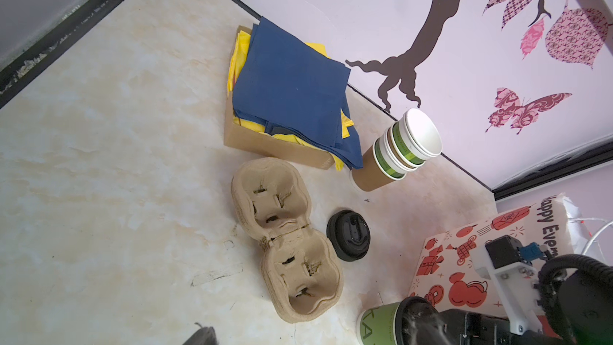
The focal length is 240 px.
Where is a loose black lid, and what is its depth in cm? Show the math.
Pixel: (348, 235)
Opposite edges: (337, 212), (361, 257)
Apparent size = √((361 - 337)² + (257 - 212)²) = 51 px
Physical size ≈ 8.9 cm
Distance from the camera = focal length × physical size / apparent size = 240 × 8.9 / 51 = 41.9 cm
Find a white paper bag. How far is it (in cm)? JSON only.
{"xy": [448, 269], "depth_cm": 44.5}
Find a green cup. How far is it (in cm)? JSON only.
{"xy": [377, 332], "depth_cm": 36.3}
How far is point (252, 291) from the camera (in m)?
0.348
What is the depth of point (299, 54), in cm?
48.1
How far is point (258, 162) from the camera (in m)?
0.348
